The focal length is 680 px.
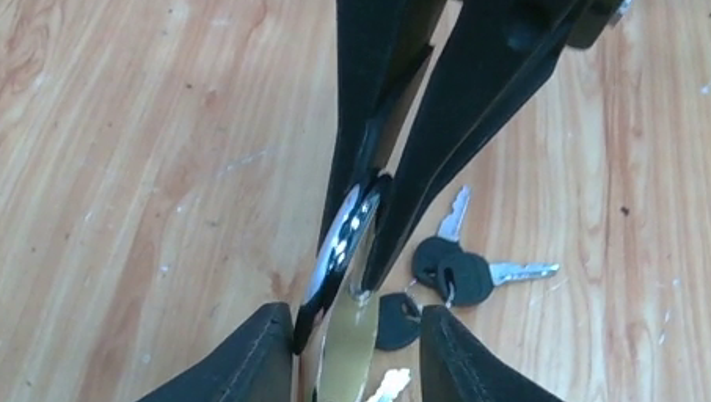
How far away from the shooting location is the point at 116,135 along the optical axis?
12.76 inches

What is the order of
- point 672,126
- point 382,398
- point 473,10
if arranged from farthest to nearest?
point 672,126 > point 382,398 > point 473,10

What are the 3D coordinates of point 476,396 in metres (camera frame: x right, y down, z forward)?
(0.016, 0.026, 0.090)

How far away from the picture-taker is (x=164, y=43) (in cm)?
35.5

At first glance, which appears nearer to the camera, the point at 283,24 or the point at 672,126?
the point at 672,126

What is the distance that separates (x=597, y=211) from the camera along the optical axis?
303 millimetres

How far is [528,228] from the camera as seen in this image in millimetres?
299

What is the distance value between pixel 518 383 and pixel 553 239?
0.210m

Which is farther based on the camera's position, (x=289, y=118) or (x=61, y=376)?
(x=289, y=118)

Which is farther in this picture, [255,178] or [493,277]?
[255,178]

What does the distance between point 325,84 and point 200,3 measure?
90 mm

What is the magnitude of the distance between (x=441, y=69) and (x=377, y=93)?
1.4cm

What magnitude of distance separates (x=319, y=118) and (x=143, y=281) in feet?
0.368

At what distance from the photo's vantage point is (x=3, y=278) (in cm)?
28.6

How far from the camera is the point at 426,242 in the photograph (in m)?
0.289

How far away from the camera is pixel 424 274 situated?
0.282 meters

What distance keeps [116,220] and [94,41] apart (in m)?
0.111

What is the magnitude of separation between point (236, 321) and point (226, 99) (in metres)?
0.116

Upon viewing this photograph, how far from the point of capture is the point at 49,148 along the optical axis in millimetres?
320

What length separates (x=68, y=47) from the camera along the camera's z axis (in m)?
0.354

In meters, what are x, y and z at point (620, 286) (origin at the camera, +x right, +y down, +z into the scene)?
(0.112, 0.036, 0.284)

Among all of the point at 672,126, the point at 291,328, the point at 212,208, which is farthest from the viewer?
the point at 672,126

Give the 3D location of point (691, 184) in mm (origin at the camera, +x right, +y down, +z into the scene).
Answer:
(154, -7, 311)
